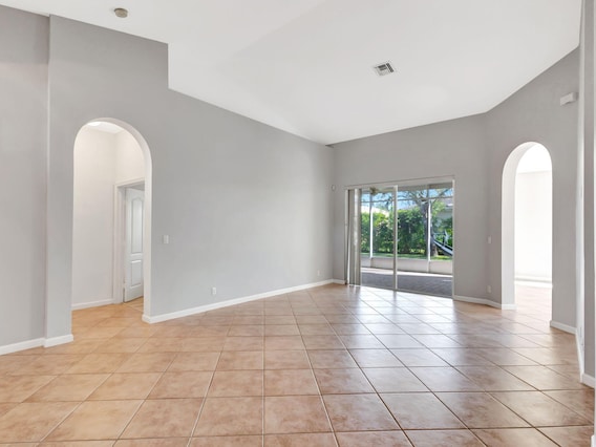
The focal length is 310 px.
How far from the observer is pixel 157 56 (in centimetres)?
395

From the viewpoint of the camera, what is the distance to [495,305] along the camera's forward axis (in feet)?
17.3

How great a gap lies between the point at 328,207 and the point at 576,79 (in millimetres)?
4622

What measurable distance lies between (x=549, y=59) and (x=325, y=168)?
422cm

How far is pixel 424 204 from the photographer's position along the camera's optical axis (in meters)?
6.58

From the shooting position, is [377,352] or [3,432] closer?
[3,432]

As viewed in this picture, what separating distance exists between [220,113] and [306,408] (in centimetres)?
446

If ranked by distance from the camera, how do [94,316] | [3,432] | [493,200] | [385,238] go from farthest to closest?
[385,238] > [493,200] > [94,316] > [3,432]

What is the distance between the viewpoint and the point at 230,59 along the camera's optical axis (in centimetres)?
407

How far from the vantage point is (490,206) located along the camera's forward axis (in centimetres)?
544

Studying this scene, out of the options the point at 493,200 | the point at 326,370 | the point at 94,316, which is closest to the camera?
the point at 326,370

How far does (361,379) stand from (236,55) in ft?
13.2

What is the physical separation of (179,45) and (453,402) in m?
4.70

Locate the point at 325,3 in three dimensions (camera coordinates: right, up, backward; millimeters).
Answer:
(277, 2251, -3179)

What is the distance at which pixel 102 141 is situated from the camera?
17.3 feet

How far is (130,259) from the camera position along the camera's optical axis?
550 cm

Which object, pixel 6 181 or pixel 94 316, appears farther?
pixel 94 316

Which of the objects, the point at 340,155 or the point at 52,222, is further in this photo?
the point at 340,155

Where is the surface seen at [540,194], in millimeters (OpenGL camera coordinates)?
(6353, 755, -8429)

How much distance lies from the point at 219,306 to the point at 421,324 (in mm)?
3036

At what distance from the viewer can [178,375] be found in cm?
268

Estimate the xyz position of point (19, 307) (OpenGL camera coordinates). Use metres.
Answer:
(-2.94, -0.89, -3.11)

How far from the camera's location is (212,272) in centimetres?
489
